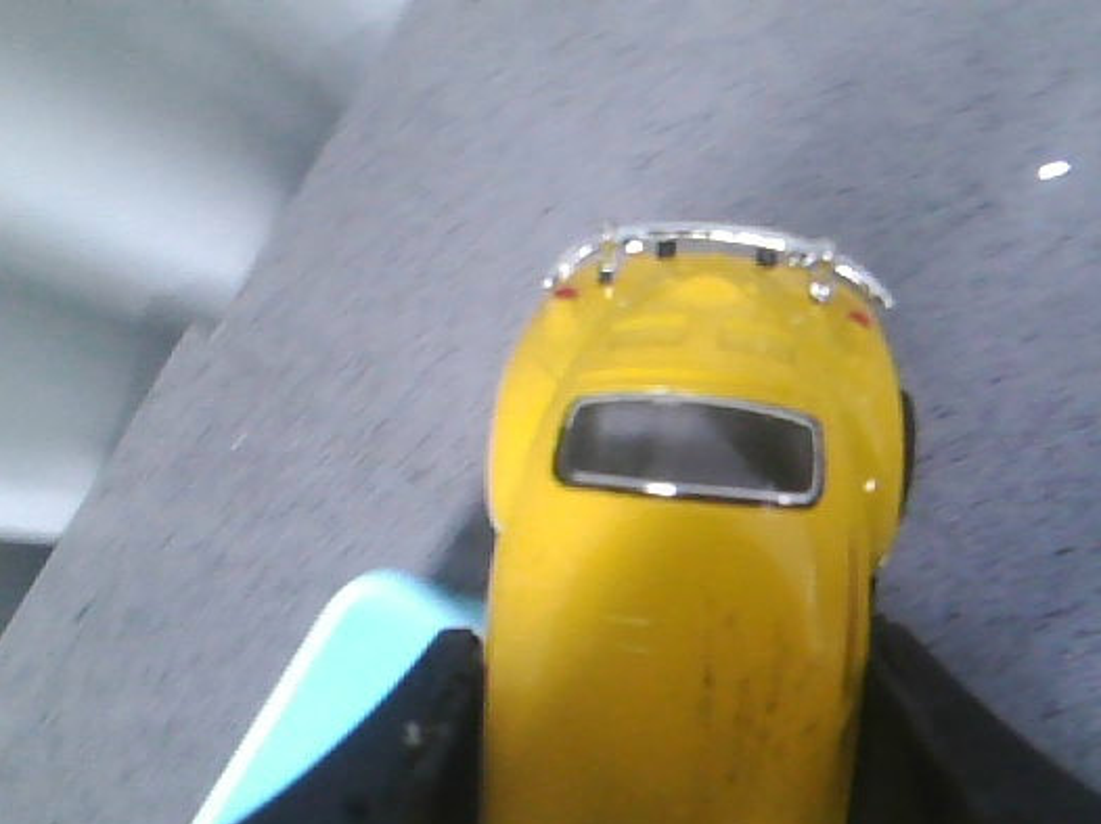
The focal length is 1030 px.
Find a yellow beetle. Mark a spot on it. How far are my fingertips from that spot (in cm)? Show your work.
Where the fingertips would meet: at (663, 753), depth ≈ 11.6 cm
Yellow beetle: at (700, 461), depth ≈ 9.6 cm
Ahead = object depth - fingertip depth = 9.6 - 11.6 = -2.0 cm
Right of the fingertips ≈ 0.4 cm
Down from the fingertips ≈ -3.3 cm
Distance = √(ahead² + right² + down²) = √((-2.0)² + 0.4² + (-3.3)²) = 3.9 cm
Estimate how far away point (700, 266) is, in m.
0.113
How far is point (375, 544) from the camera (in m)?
0.331
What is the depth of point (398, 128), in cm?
35.6
